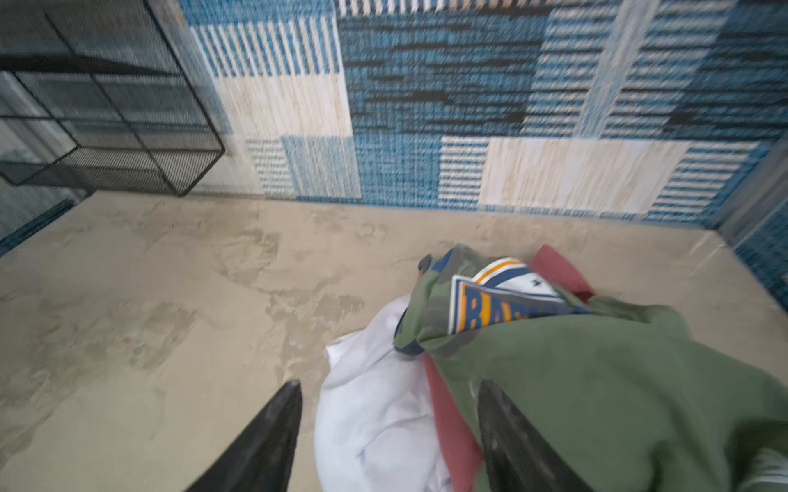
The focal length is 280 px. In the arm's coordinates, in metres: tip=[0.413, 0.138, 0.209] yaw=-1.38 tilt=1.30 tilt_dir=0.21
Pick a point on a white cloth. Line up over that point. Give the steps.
White cloth: pixel (376, 436)
Going straight down, the gripper lands: below the image
Error right in the image ≈ -0.020 m
Error up in the image ≈ 0.028 m
Image right, in the arm's axes = (cos(yaw), sin(yaw)) = (cos(-1.38), sin(-1.38)) = (0.190, -0.982)
Image up, in the arm's axes = (-sin(yaw), cos(yaw)) = (0.982, 0.190)
Move = error right * image right + error up * image up = -0.020 * (0.190, -0.982) + 0.028 * (0.982, 0.190) = (0.024, 0.025) m
Target = tip + move = (0.413, 0.138) + (0.024, 0.025) = (0.437, 0.163) m
Length of the move = sqrt(0.024^2 + 0.025^2) = 0.035 m
Lined up before the move (within 0.02 m)? 0.035 >= 0.02, so no
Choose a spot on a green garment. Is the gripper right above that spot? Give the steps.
Green garment: pixel (655, 414)
Going straight down, the gripper lands: below the image
Error right in the image ≈ 0.140 m
Error up in the image ≈ 0.015 m
Image right, in the arm's axes = (cos(yaw), sin(yaw)) = (cos(-1.38), sin(-1.38)) = (0.190, -0.982)
Image up, in the arm's axes = (-sin(yaw), cos(yaw)) = (0.982, 0.190)
Move = error right * image right + error up * image up = 0.140 * (0.190, -0.982) + 0.015 * (0.982, 0.190) = (0.041, -0.135) m
Target = tip + move = (0.413, 0.138) + (0.041, -0.135) = (0.454, 0.003) m
Length of the move = sqrt(0.041^2 + (-0.135)^2) = 0.141 m
Lined up (within 0.02 m)? 0.141 >= 0.02, so no
